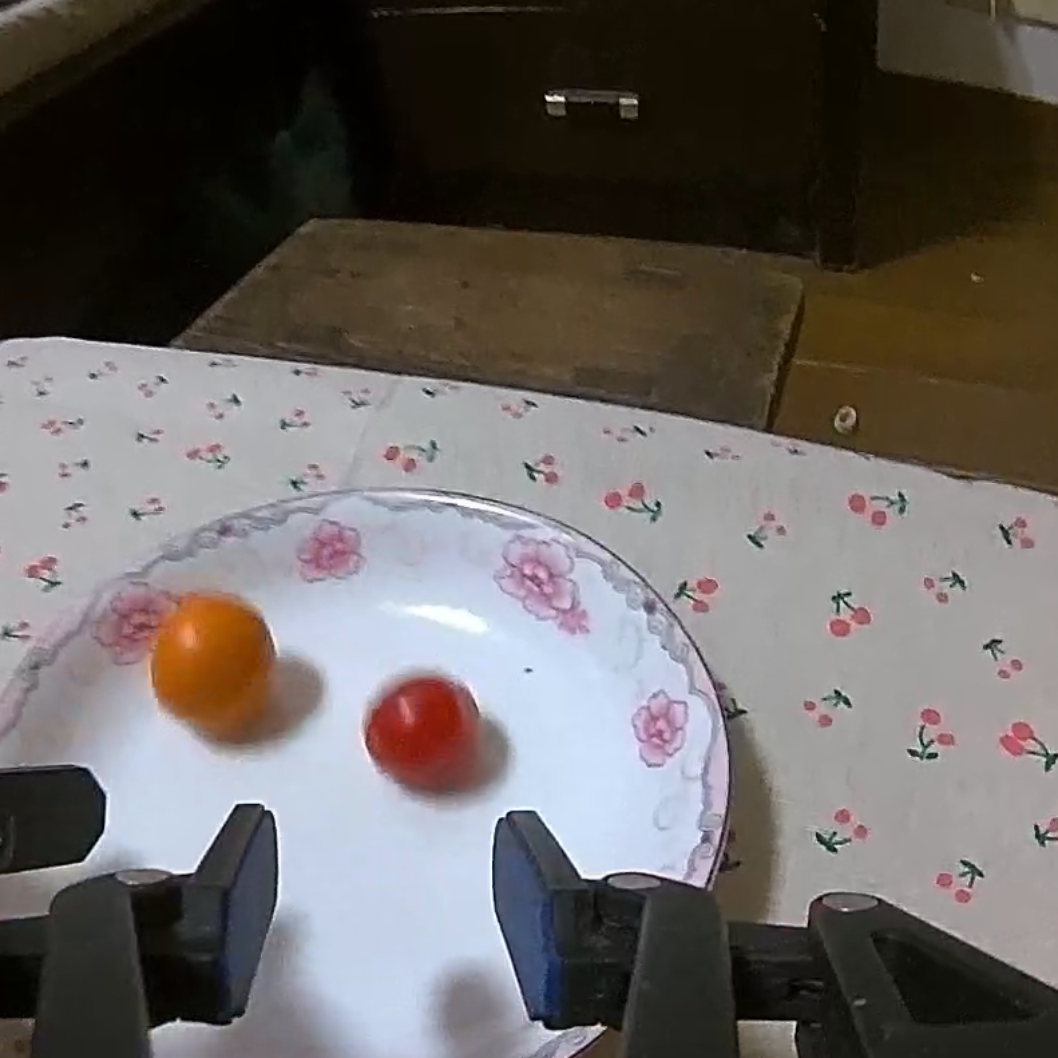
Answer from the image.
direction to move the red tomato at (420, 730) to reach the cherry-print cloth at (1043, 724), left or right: right
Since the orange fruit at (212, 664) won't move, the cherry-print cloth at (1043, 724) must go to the left in the image to meet it.
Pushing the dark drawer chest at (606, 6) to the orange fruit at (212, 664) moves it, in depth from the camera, closer
